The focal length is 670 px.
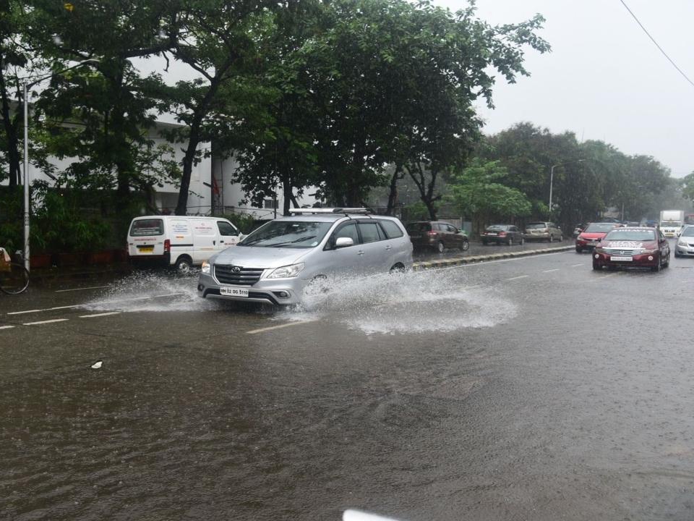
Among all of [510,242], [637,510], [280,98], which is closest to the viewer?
[637,510]

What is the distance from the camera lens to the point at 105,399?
5.73 m

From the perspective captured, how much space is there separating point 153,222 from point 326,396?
14.6 m

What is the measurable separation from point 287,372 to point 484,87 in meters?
22.7

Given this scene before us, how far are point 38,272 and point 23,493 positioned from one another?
17770 millimetres

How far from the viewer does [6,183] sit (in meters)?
25.4

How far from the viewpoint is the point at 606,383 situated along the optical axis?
6806 mm

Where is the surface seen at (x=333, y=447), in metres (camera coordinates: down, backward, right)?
(1.31, -4.73, -0.09)

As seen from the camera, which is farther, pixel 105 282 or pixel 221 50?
pixel 221 50

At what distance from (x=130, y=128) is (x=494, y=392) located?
18911 millimetres

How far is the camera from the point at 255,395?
5997mm

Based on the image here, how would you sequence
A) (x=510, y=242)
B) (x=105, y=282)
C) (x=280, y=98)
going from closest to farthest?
(x=105, y=282) < (x=280, y=98) < (x=510, y=242)

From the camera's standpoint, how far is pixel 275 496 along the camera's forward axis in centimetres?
387

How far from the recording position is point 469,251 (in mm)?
36521

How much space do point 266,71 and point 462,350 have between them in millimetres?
19896

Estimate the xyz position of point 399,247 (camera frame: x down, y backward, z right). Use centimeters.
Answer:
(-27, -1395, 107)

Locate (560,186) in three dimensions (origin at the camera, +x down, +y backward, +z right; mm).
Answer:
(-7004, -65111, 20132)

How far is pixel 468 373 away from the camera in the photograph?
7132 mm

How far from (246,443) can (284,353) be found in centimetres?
307

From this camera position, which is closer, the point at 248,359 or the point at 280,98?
the point at 248,359

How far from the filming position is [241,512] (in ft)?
12.0

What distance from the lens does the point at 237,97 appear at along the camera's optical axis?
913 inches
